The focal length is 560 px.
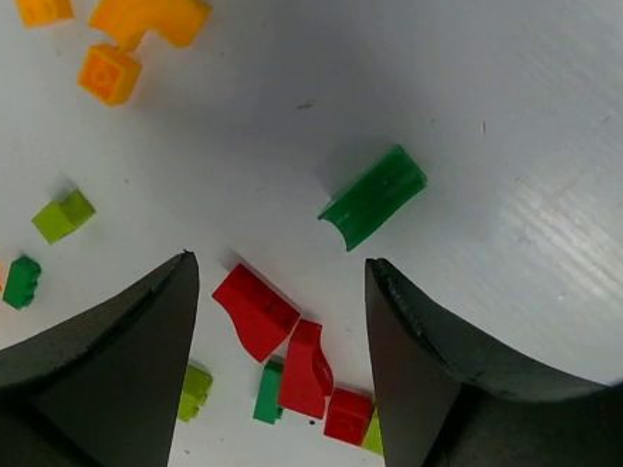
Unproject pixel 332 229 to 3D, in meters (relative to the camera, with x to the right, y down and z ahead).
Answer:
(0.008, -0.002, 0.203)

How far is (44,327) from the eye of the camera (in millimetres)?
266

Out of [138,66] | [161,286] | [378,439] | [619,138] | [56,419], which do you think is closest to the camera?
[56,419]

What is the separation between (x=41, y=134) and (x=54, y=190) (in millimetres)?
25

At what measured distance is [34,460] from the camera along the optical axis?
0.211 feet

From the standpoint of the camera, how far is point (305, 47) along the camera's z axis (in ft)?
0.59

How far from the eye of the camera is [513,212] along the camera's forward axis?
0.600 feet

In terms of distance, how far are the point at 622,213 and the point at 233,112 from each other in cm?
13.2

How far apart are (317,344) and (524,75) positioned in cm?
12.1

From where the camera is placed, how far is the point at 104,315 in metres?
0.10

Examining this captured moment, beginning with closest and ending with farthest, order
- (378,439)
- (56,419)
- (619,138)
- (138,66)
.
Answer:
(56,419)
(619,138)
(138,66)
(378,439)

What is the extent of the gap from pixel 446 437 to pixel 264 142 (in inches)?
5.57

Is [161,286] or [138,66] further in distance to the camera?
[138,66]

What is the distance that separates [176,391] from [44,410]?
68mm

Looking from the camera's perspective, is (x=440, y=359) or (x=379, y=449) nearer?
(x=440, y=359)

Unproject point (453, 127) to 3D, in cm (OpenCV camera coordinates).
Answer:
(4.5, -3.4, 17.7)

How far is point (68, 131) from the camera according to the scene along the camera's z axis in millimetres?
218

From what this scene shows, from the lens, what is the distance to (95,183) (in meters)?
0.22

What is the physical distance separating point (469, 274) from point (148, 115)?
13.1 cm

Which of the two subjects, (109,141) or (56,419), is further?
(109,141)

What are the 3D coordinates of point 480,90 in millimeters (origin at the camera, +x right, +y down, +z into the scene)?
(52, -44, 171)

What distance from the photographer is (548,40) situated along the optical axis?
160 millimetres

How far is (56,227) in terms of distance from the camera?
22.0 centimetres
